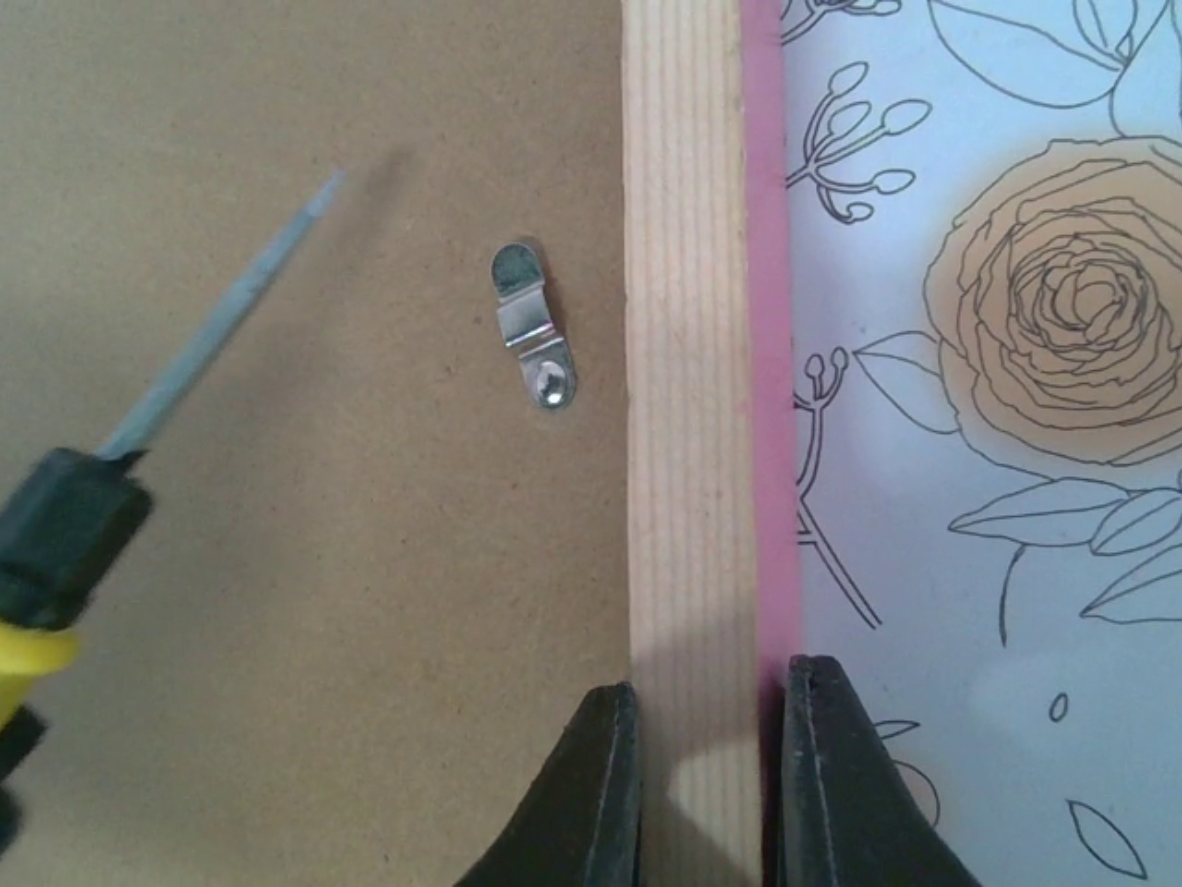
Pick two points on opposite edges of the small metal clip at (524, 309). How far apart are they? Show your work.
Real size ~ 2.5 cm
Edges: (504, 247), (558, 408)
Size in pixels = sqrt((558 - 504)**2 + (408 - 247)**2) = 170 px
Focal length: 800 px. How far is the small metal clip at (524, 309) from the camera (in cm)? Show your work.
Distance from the camera = focal length * real size / size in pixels = 800 * 2.5 / 170 = 11.8 cm
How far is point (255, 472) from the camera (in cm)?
13.0
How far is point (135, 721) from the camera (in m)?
0.139
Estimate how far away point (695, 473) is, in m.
0.088
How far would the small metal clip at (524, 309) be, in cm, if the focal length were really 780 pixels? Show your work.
Distance from the camera = focal length * real size / size in pixels = 780 * 2.5 / 170 = 11.5 cm
